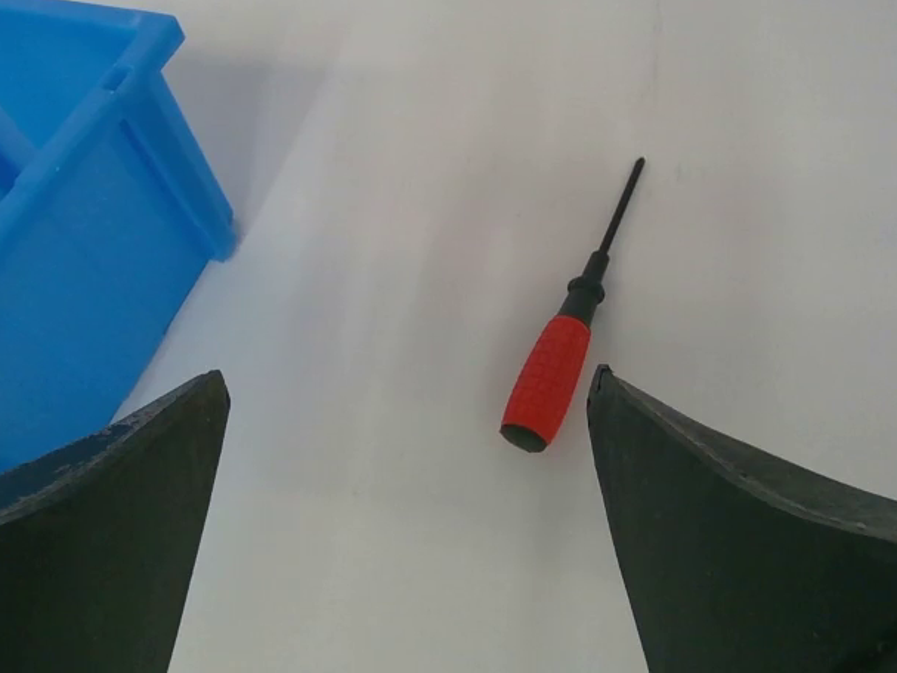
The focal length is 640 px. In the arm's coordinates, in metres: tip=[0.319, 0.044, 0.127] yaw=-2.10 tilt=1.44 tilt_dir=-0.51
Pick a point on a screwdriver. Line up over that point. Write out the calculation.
Screwdriver: at (547, 380)
Going straight down, the gripper lands at: (446, 515)
Error right in the image ≈ 0.043 m
Error up in the image ≈ 0.044 m
Image right, in the arm's axes = (cos(yaw), sin(yaw)) = (cos(-2.10), sin(-2.10)) = (-0.505, -0.863)
Image up, in the arm's axes = (-sin(yaw), cos(yaw)) = (0.863, -0.505)
Move = error right × image right + error up × image up = 0.043 × (-0.505, -0.863) + 0.044 × (0.863, -0.505) = (0.016, -0.059) m
Goal = tip + move = (0.319, 0.044) + (0.016, -0.059) = (0.335, -0.015) m
Distance to move = √(0.016² + (-0.059)²) = 0.061 m
Lined up before the move (within 0.02 m)? 0.061 ≥ 0.02, so no
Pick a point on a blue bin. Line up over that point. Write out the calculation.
Blue bin: at (8, 215)
Going straight down, the gripper lands at: (446, 515)
Error right in the image ≈ -0.129 m
Error up in the image ≈ 0.070 m
Image right, in the arm's axes = (cos(yaw), sin(yaw)) = (cos(-2.10), sin(-2.10)) = (-0.505, -0.863)
Image up, in the arm's axes = (-sin(yaw), cos(yaw)) = (0.863, -0.505)
Move = error right × image right + error up × image up = -0.129 × (-0.505, -0.863) + 0.070 × (0.863, -0.505) = (0.126, 0.076) m
Goal = tip + move = (0.319, 0.044) + (0.126, 0.076) = (0.445, 0.120) m
Distance to move = √(0.126² + 0.076²) = 0.147 m
Lined up before the move (within 0.02 m)? 0.147 ≥ 0.02, so no
